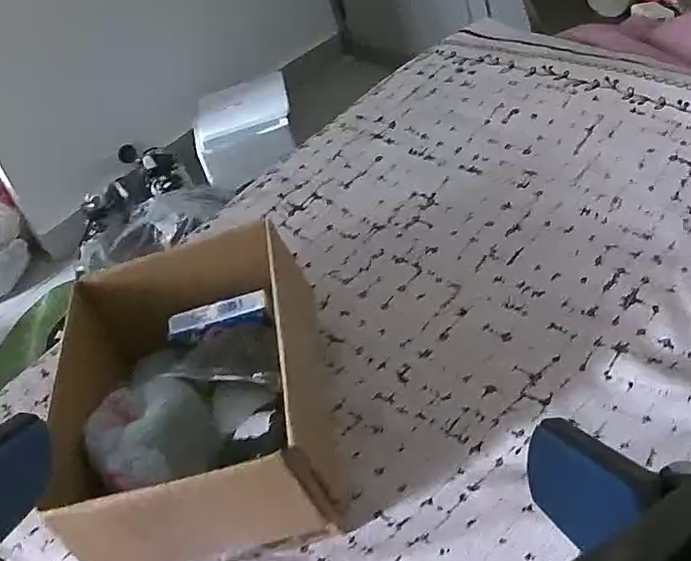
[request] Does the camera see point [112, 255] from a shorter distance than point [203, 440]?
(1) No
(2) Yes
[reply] 1
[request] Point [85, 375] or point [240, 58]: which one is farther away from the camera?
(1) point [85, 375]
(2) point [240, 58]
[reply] 2
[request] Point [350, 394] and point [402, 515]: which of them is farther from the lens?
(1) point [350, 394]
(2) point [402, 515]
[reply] 1
